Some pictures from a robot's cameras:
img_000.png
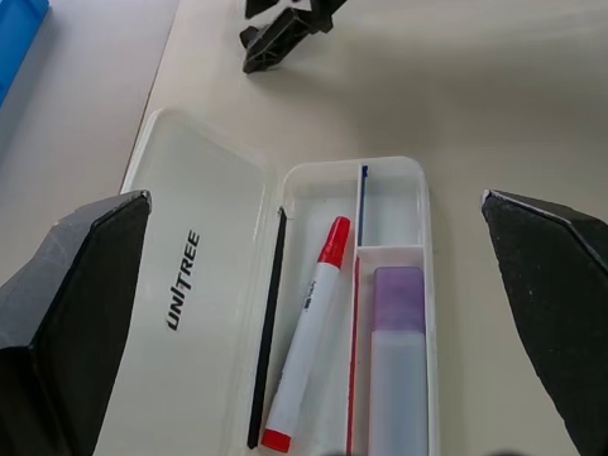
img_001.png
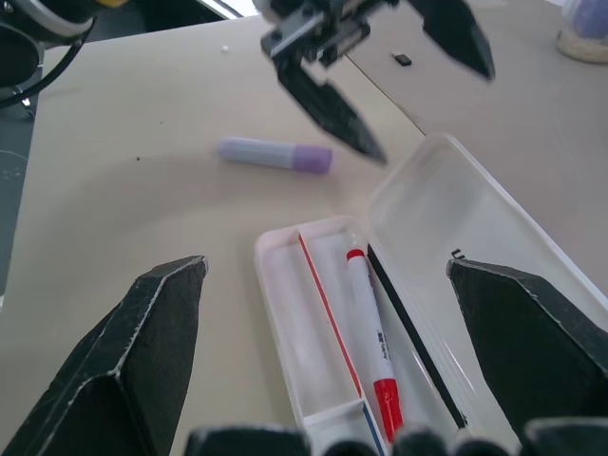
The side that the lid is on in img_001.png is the right.
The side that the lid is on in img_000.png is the left.
